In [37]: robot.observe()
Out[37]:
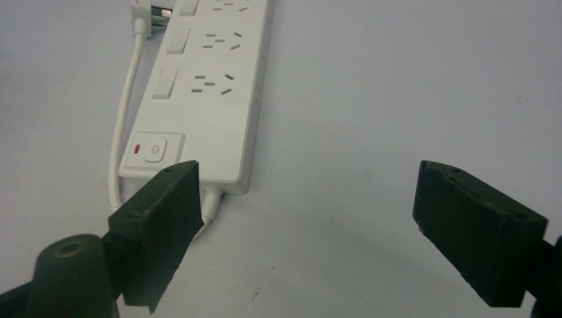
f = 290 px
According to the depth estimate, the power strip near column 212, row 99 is 21.3 cm from the camera.
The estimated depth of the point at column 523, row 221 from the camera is 6.4 cm.
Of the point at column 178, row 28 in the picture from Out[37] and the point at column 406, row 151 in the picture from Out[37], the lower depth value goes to the point at column 406, row 151 in the picture from Out[37].
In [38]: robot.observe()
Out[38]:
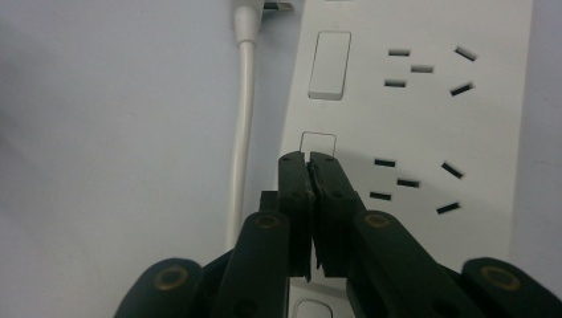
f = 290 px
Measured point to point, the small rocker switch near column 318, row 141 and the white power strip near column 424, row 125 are 4.0 cm apart.
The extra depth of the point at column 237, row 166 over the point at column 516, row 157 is 3.1 cm.
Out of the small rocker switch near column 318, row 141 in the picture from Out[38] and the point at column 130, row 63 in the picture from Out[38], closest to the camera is the small rocker switch near column 318, row 141 in the picture from Out[38].
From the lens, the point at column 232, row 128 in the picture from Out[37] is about 20.1 cm away.
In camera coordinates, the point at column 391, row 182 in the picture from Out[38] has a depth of 10.8 cm.
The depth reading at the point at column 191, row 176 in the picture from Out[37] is 8.9 cm.
